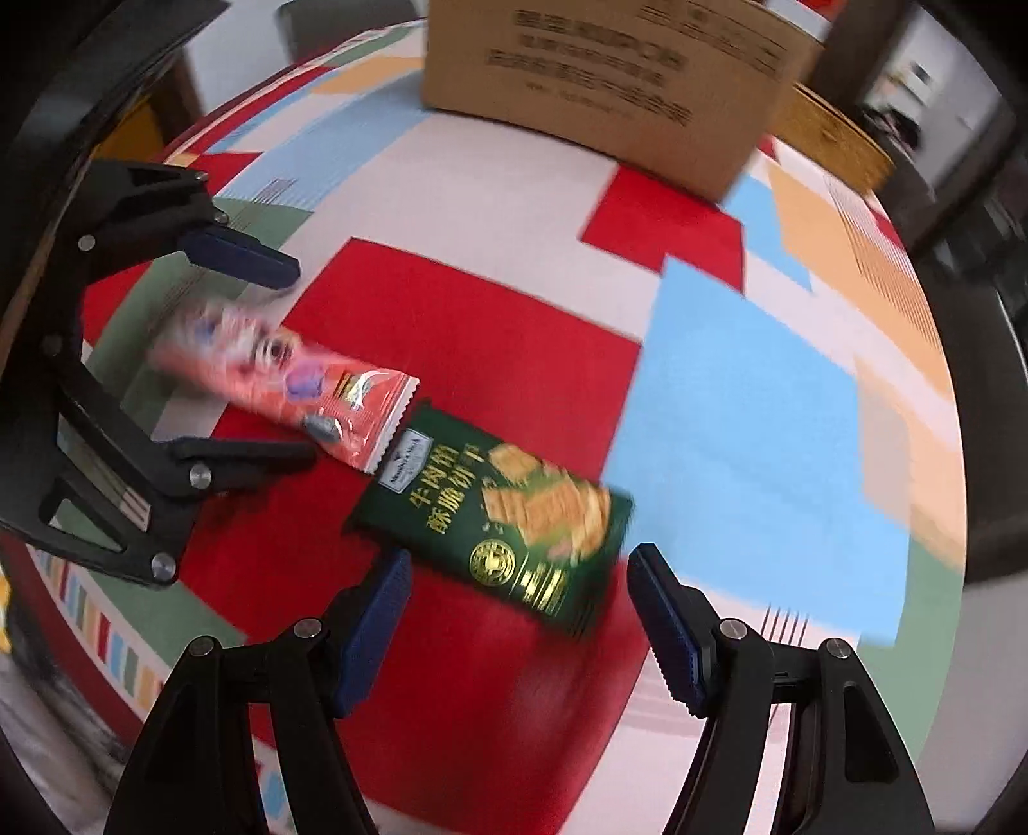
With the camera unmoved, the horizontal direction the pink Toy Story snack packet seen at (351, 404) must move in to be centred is right.
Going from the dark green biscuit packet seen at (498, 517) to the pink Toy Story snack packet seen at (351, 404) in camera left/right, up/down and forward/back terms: 5.4 cm to the left, 3.8 cm up and 0.9 cm forward.
